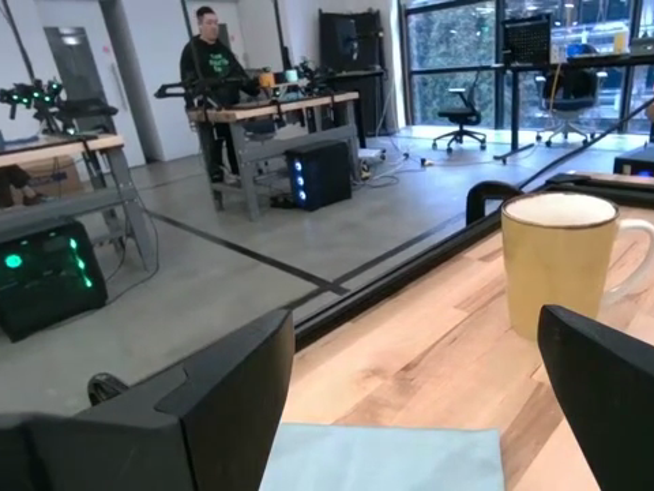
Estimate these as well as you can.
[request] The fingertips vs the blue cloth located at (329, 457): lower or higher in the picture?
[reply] higher
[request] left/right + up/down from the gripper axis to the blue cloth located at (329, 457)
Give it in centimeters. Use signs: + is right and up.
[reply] (-4, -18)
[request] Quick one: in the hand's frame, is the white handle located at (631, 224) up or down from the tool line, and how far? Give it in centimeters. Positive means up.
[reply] -5
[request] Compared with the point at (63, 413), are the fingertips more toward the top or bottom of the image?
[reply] top
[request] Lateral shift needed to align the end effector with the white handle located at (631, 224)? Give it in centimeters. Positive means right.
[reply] 21
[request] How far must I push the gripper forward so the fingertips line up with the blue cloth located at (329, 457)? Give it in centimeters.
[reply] 14
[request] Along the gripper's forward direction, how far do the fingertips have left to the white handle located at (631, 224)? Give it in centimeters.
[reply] 26
